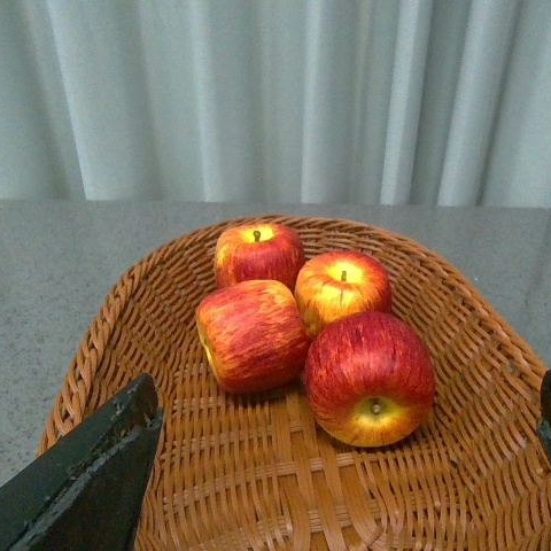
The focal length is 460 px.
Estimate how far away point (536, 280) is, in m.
0.45
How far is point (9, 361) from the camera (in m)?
0.34
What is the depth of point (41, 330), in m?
0.37
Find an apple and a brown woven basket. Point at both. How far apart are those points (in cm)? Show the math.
Apple: pixel (370, 375), depth ≈ 22.1 cm
Brown woven basket: pixel (249, 476), depth ≈ 24.1 cm
Difference in the image plane ≈ 8.3 cm
Depth difference = 24.1 - 22.1 = 2.0 cm
Straight-line distance = sqrt(difference in the image plane^2 + depth difference^2) = sqrt(8.3^2 + 2.0^2) = 8.5 cm
